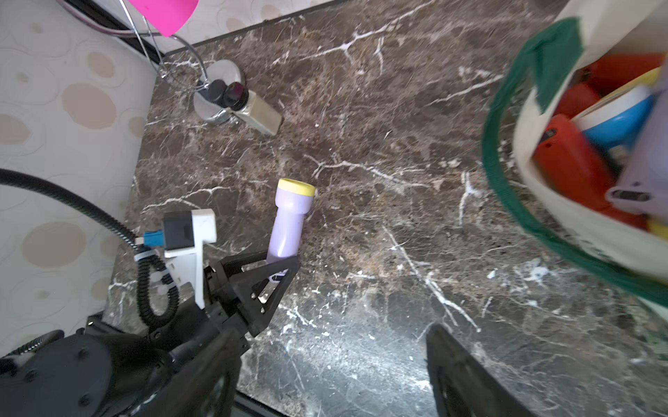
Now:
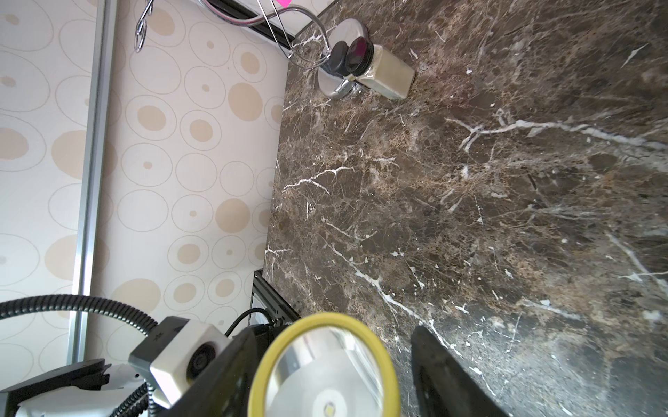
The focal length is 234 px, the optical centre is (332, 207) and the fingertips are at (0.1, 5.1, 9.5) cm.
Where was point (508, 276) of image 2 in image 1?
[341, 260]
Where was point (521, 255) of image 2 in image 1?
[347, 245]
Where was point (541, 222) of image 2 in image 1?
[356, 223]
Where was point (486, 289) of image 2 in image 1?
[330, 273]
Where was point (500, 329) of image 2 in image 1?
[338, 298]
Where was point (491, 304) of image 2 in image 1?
[333, 282]
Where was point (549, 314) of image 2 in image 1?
[361, 279]
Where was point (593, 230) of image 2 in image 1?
[377, 225]
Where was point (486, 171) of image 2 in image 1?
[328, 192]
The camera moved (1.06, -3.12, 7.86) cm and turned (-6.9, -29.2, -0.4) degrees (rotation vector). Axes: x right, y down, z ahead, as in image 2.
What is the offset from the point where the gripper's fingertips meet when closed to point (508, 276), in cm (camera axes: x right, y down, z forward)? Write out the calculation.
In image 1: (341, 260)
Lens distortion: small
With the camera's turn undone = (341, 260) rotated by (6.9, 29.2, 0.4) degrees = (473, 237)
Shift in y = 237 − 276 = -39 px
Pixels from centre = 237 − 207 = 30 px
Depth = (focal length × move down − pixels from centre × move ahead) / shift = (234 × (-3.12) − 30 × 7.86) / (-39) = (-730.08 − 235.8) / (-39) = -965.88 / (-39) = 24.8 cm
Right of the camera ≈ 18.7 cm
Down from the camera ≈ 6.8 cm
Offset = (right, down, depth) − fingertips = (18.7, 6.8, 24.8) − (0.1, 5.1, 9.5) = (18.6, 1.7, 15.3) cm
Would the fingertips close on that exact spot? no
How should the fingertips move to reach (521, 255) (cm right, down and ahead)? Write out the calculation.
In image 1: (347, 245)
Lens distortion: small
With the camera's turn undone = (347, 245) rotated by (6.9, 29.2, 0.4) degrees = (482, 221)
Shift in x = 482 − 521 = -39 px
Pixels from centre = 482 − 332 = 150 px
Depth = (focal length × move right − pixels from centre × move ahead) / shift = (234 × 1.06 − 150 × 7.86) / (-39) = (248.04 − 1179) / (-39) = -930.96 / (-39) = 23.9 cm
Right of the camera ≈ 19.3 cm
Down from the camera ≈ 4.7 cm
Offset = (right, down, depth) − fingertips = (19.3, 4.7, 23.9) − (0.1, 5.1, 9.5) = (19.2, -0.4, 14.4) cm
Would the fingertips close on that exact spot? no
